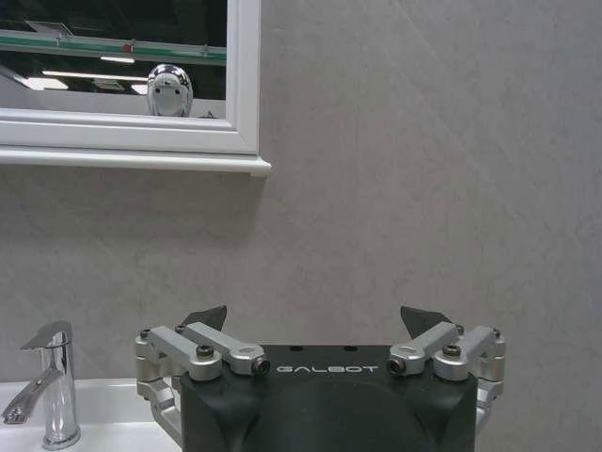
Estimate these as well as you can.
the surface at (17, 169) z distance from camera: 586mm
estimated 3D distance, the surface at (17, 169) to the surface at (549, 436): 1110mm
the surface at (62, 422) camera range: 552mm
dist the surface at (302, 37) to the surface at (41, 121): 419mm
